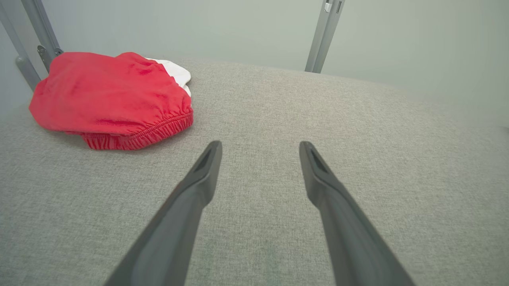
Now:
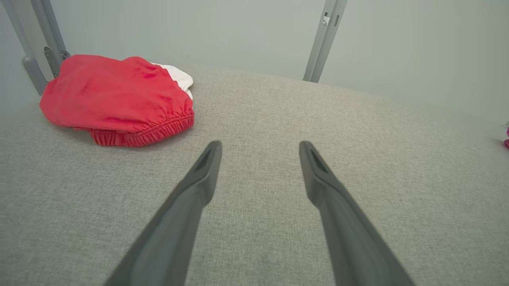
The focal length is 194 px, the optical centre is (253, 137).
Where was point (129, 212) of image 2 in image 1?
[127, 222]
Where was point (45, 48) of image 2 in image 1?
[39, 47]
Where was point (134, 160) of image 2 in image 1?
[130, 165]
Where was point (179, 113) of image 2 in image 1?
[176, 111]
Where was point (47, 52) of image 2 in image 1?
[41, 51]
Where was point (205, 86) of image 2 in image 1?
[204, 81]
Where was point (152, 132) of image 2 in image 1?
[148, 133]
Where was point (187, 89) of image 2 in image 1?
[185, 85]
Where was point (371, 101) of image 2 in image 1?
[378, 91]
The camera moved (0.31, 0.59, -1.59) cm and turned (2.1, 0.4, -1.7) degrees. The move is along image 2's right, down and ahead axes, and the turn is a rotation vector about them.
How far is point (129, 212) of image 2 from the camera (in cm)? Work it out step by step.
In image 1: (127, 222)
Lens distortion: small
With the camera's turn undone = (127, 222) rotated by (-2.1, -0.4, 1.7) degrees = (120, 227)
Parallax in y = 227 - 212 = 15 px
Pixels from centre = 227 - 137 = 90 px
Depth = (focal length * move down - pixels from centre * move ahead) / parallax = (194 * 0.59 - 90 * (-1.59)) / 15 = (114.46 - (-143.1)) / 15 = 257.56 / 15 = 17.2 cm
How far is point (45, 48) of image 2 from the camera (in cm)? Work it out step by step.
In image 1: (39, 47)
Lens distortion: too large to triangulate
Estimated depth ~ 67.9 cm
